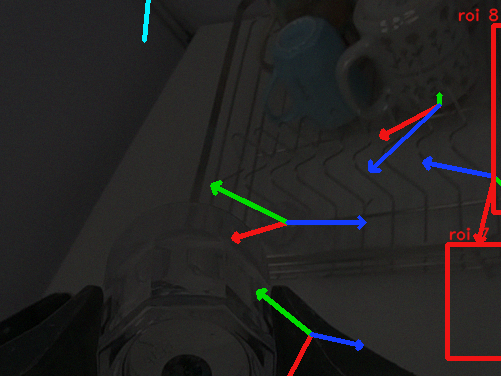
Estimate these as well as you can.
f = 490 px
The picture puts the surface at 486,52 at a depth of twenty-two inches.
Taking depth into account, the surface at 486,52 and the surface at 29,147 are twenty-six inches apart.
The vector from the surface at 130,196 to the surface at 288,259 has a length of seventeen inches.
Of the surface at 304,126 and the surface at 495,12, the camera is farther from the surface at 304,126.
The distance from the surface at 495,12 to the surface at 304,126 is nine inches.
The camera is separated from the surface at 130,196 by thirty-one inches.
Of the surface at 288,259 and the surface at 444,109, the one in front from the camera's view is the surface at 288,259.
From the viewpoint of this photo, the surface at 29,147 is thirty-one inches away.
